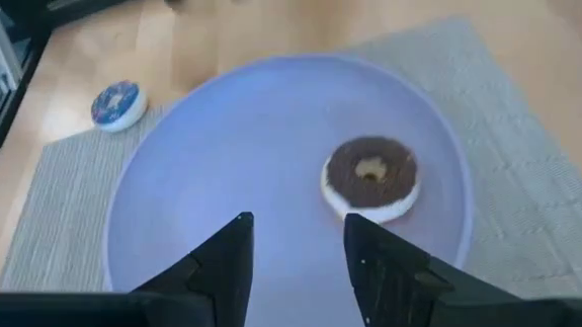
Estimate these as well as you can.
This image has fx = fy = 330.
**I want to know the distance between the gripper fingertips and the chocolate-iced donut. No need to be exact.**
From the fingertips, the distance to the chocolate-iced donut comes to 3 in.

